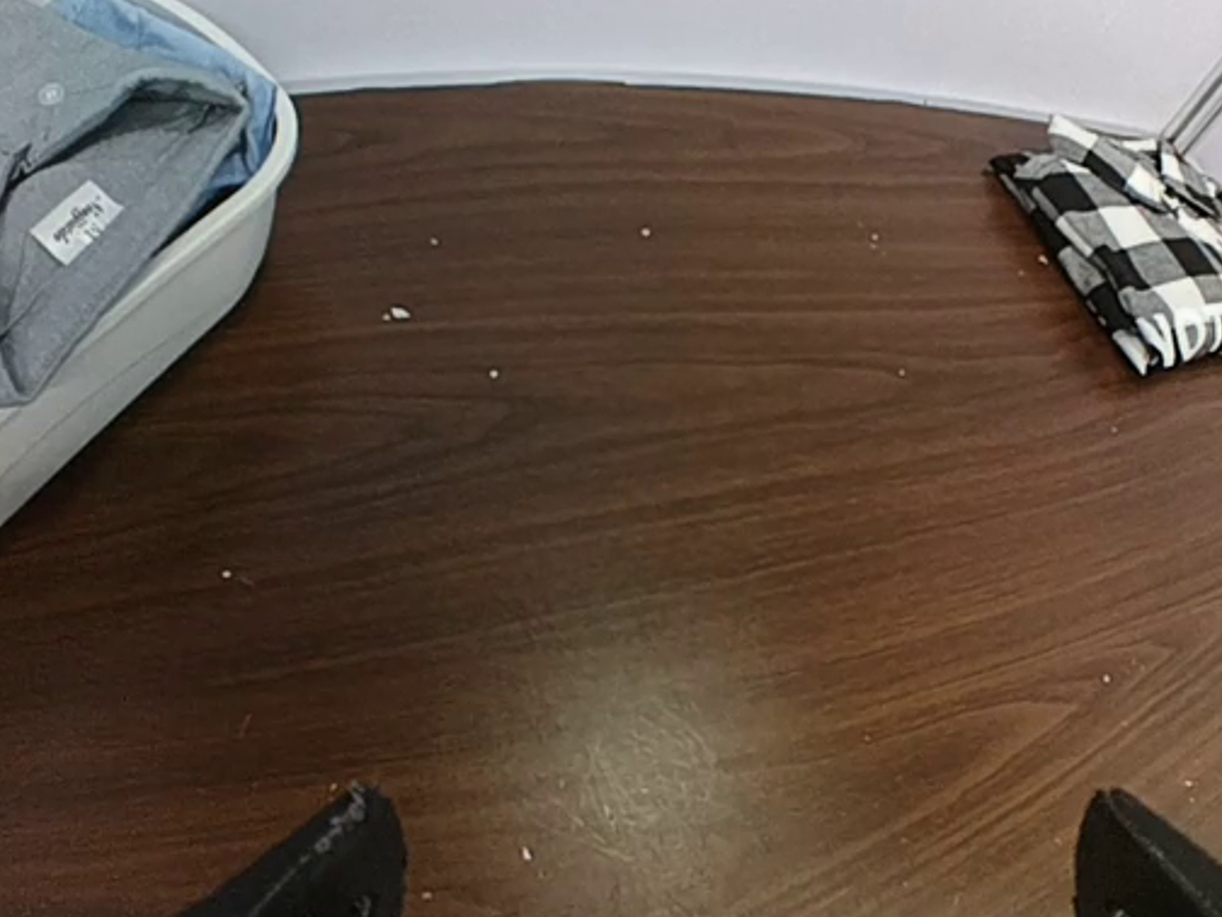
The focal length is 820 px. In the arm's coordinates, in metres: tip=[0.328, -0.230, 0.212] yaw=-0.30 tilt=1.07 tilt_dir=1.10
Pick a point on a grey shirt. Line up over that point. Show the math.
Grey shirt: pixel (56, 183)
Going straight down, the gripper lands at: (568, 891)
Error right in the picture ≈ -0.234 m
Error up in the picture ≈ 0.188 m
Picture right, in the arm's axes = (cos(yaw), sin(yaw)) = (cos(-0.30), sin(-0.30)) = (0.955, -0.296)
Picture up, in the arm's axes = (-sin(yaw), cos(yaw)) = (0.296, 0.955)
Move = error right * picture right + error up * picture up = -0.234 * (0.955, -0.296) + 0.188 * (0.296, 0.955) = (-0.168, 0.249) m
New position = tip + move = (0.328, -0.230) + (-0.168, 0.249) = (0.160, 0.019) m
Distance to move = sqrt((-0.168)^2 + 0.249^2) = 0.300 m
Already lined up (within 0.02 m)? 0.300 >= 0.02, so no
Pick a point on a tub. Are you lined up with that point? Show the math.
Tub: pixel (153, 316)
Going straight down, the gripper lands at: (568, 891)
Error right in the picture ≈ -0.186 m
Error up in the picture ≈ 0.166 m
Picture right, in the arm's axes = (cos(yaw), sin(yaw)) = (cos(-0.30), sin(-0.30)) = (0.955, -0.296)
Picture up, in the arm's axes = (-sin(yaw), cos(yaw)) = (0.296, 0.955)
Move = error right * picture right + error up * picture up = -0.186 * (0.955, -0.296) + 0.166 * (0.296, 0.955) = (-0.128, 0.214) m
New position = tip + move = (0.328, -0.230) + (-0.128, 0.214) = (0.200, -0.016) m
Distance to move = sqrt((-0.128)^2 + 0.214^2) = 0.249 m
Lined up (within 0.02 m)? 0.249 >= 0.02, so no
